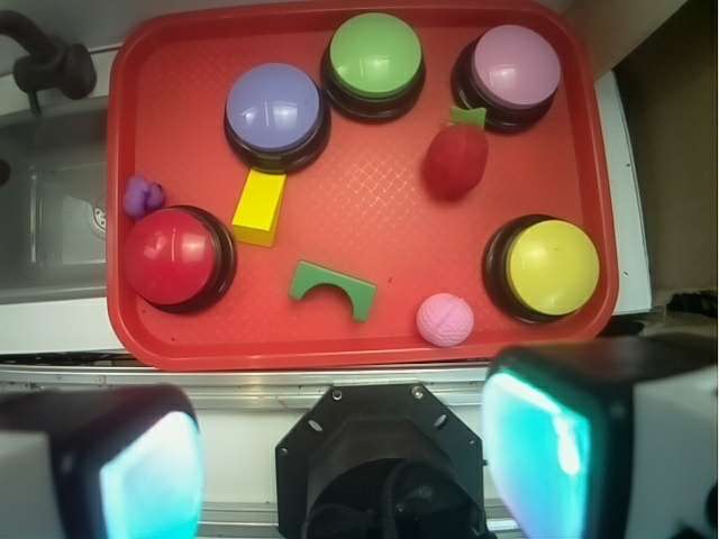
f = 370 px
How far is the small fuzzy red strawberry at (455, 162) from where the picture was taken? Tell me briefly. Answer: 26.8 cm from the camera.
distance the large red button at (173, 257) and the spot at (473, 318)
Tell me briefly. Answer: I'd say 22.7 cm.
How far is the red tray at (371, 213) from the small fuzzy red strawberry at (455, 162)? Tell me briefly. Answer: Best guess: 7.7 cm.
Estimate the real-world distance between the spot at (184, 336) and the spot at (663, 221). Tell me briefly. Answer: Somewhere around 42.0 cm.
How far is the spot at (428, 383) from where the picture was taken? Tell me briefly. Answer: Its depth is about 29.2 cm.
